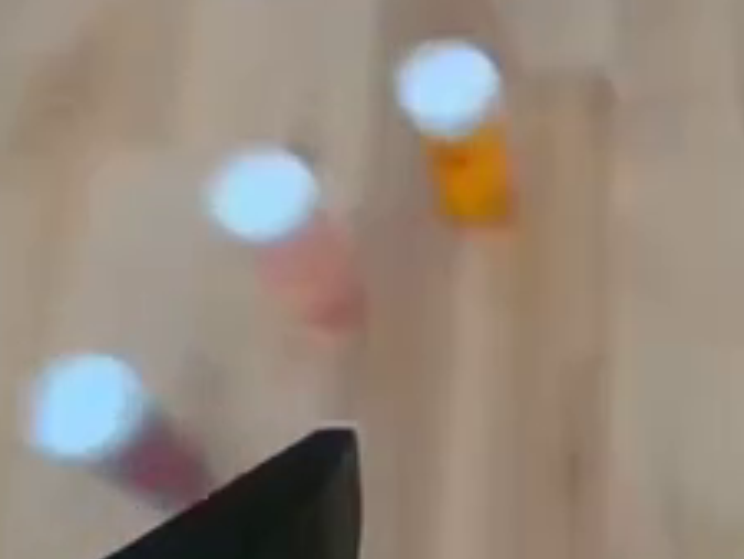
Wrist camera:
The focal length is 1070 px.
If I put my fingers on the right side of the bottle at 444,74, from the camera's view, are they between the bottle at 444,74 and the wide white cap at 90,405?
A. no B. yes
A

Setting something down next to the bottle at 444,74 but not between the bottle at 444,74 and the wide white cap at 90,405, which side of the bottle at 444,74 should it go, right or left?
A. right B. left
A

Sorting the bottle at 444,74 and the wide white cap at 90,405 by pixel row counted from the top, largest first, which ends up first in the list: the wide white cap at 90,405 or the bottle at 444,74?
A. the wide white cap B. the bottle
A

